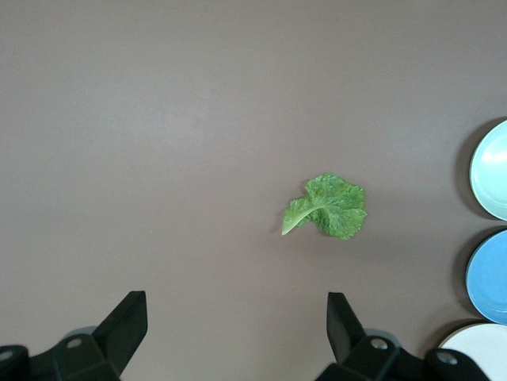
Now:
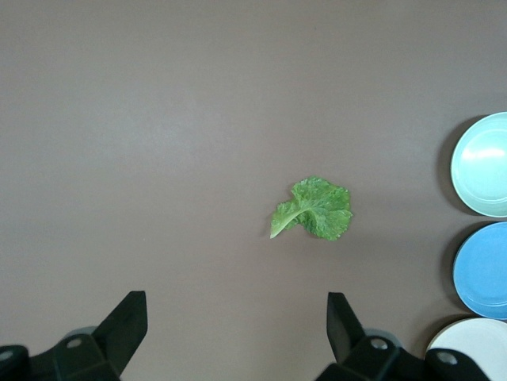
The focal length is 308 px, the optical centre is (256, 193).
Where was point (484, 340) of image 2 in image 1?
[493, 346]
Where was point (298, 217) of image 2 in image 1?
[310, 215]
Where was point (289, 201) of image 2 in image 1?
[302, 197]
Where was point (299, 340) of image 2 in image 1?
[305, 338]
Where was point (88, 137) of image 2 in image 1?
[97, 124]
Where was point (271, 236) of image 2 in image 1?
[282, 233]
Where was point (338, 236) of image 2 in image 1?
[351, 236]
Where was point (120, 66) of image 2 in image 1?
[133, 51]
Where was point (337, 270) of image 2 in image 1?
[348, 269]
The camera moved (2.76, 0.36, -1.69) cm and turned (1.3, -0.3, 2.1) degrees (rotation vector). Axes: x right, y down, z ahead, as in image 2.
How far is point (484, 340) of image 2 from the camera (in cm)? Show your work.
In image 1: (493, 346)
Lens distortion: small
Corrected for the turn = (493, 346) rotated by (-1.3, 0.3, -2.1) degrees = (504, 346)
Parallax in x = 504 - 484 = 20 px
Pixels from centre = 504 - 256 = 248 px
Depth = (focal length × move right - pixels from centre × move ahead) / parallax = (308 × 2.76 - 248 × (-1.69)) / 20 = (850.08 - (-419.12)) / 20 = 1269.2 / 20 = 63.5 cm
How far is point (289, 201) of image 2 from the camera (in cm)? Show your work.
In image 1: (302, 197)
Lens distortion: small
Corrected for the turn = (302, 197) rotated by (-1.3, 0.3, -2.1) degrees = (304, 202)
Parallax in x = 304 - 289 = 15 px
Pixels from centre = 304 - 256 = 48 px
Depth = (focal length × move right - pixels from centre × move ahead) / parallax = (308 × 2.76 - 48 × (-1.69)) / 15 = (850.08 - (-81.12)) / 15 = 931.2 / 15 = 62.1 cm
